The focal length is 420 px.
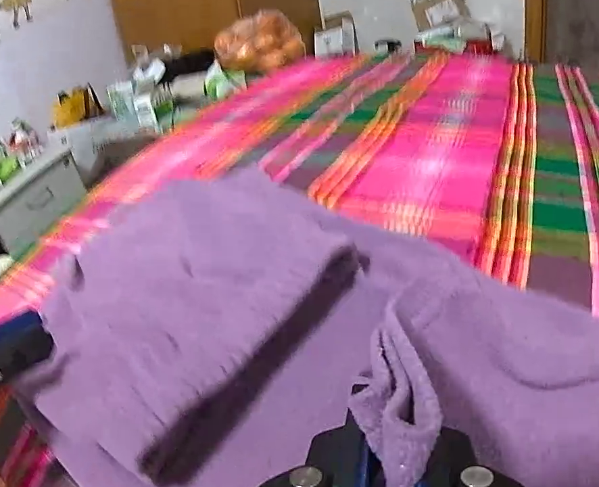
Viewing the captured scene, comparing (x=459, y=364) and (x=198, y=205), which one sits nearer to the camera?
(x=459, y=364)

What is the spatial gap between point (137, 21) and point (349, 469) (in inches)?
83.21

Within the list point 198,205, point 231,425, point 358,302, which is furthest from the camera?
point 198,205

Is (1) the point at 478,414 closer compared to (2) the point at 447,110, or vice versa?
(1) the point at 478,414

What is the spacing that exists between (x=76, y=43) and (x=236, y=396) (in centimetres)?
210.1

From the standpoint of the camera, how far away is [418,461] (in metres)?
0.074

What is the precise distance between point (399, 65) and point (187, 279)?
514mm

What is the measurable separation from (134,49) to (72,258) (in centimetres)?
130.1

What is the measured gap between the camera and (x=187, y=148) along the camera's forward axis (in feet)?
1.551

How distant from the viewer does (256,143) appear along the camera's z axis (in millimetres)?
426

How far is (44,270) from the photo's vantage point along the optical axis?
340mm

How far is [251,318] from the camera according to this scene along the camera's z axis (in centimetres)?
18.6

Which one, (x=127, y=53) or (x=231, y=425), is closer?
(x=231, y=425)

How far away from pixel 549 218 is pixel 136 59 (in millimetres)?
1421

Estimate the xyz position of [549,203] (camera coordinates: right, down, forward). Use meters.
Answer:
(0.167, -0.031, 0.243)

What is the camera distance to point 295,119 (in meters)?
0.464

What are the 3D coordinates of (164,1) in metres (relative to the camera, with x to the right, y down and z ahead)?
(-0.642, -1.050, 1.531)

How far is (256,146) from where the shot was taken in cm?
42.0

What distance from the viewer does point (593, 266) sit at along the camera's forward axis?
0.189 meters

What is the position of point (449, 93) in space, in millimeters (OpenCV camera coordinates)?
(171, -185, 451)

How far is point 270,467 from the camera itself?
140 mm

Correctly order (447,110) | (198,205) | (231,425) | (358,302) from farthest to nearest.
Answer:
1. (447,110)
2. (198,205)
3. (358,302)
4. (231,425)

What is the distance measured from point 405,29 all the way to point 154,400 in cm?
187.3
